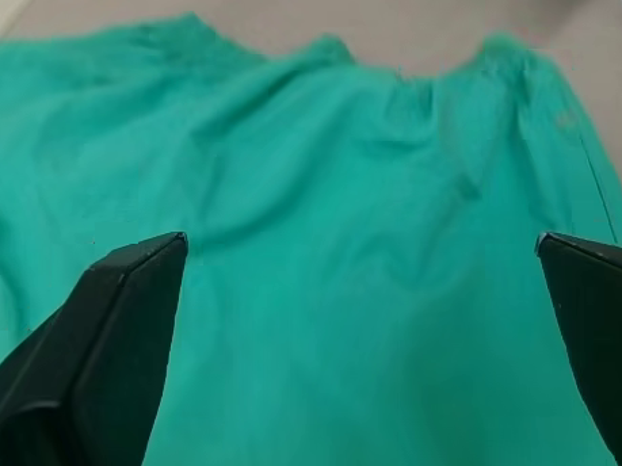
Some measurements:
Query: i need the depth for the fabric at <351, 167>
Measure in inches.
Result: The depth is 9.2 inches.
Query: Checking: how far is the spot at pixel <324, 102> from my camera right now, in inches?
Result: Depth: 9.7 inches.
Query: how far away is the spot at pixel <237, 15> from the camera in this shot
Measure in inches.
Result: That's 12.9 inches.
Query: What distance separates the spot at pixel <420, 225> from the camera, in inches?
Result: The spot at pixel <420, 225> sits about 8.7 inches away.
